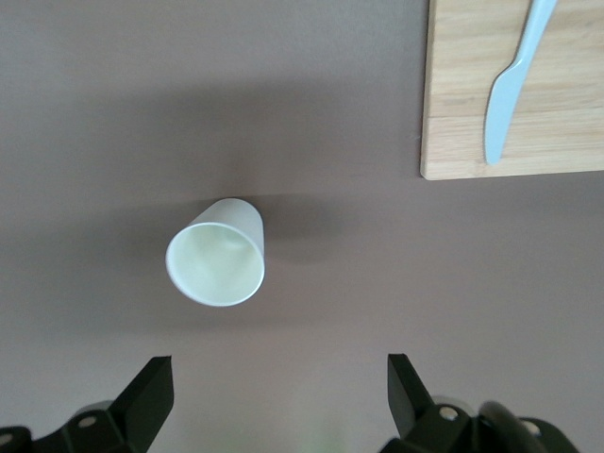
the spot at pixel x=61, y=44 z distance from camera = 29.2 centimetres
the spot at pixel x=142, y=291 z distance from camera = 39.1 centimetres
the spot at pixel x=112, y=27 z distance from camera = 28.7 centimetres
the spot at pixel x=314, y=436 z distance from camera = 48.4 centimetres
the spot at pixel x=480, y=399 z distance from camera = 45.3 centimetres
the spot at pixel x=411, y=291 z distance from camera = 38.7 centimetres
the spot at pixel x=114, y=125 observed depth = 31.9 centimetres
